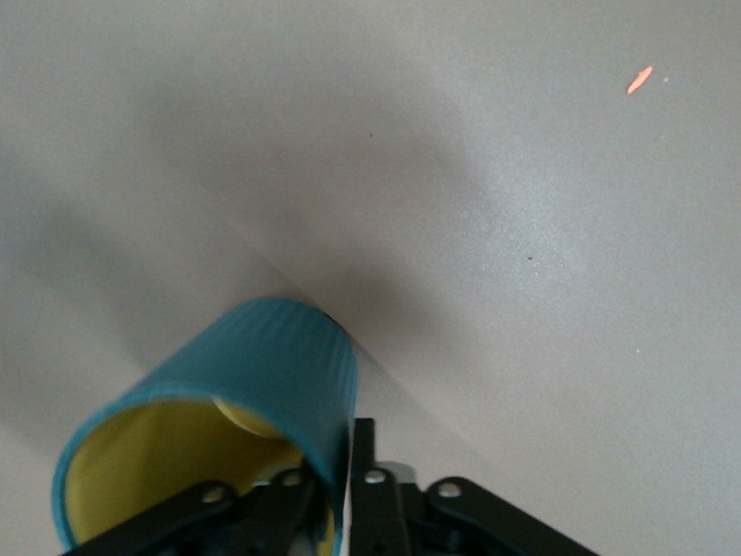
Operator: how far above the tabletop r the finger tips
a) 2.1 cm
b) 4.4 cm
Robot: b
